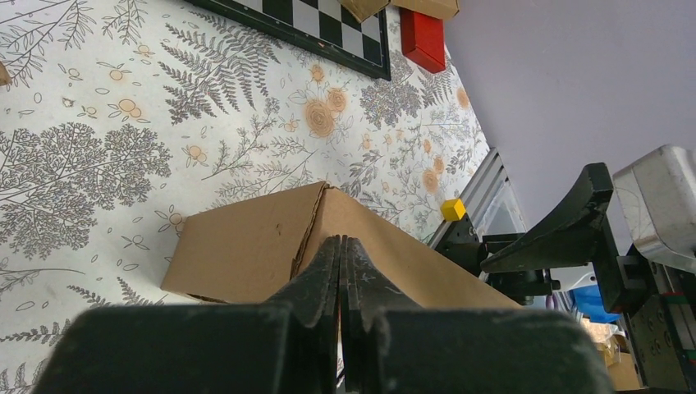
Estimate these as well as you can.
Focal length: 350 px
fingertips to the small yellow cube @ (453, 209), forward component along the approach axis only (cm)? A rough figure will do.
Along the tool axis, the small yellow cube @ (453, 209) sits beyond the tool tip by 26 centimetres.
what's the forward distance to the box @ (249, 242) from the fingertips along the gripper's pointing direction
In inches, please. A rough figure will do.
Moving straight along its axis, the tool tip reaches the level of the box @ (249, 242) after 1 inch.
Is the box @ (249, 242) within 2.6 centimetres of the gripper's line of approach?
No.
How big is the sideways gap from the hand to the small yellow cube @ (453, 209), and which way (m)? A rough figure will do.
Measured sideways from the fingers, the position of the small yellow cube @ (453, 209) is 0.16 metres to the right.
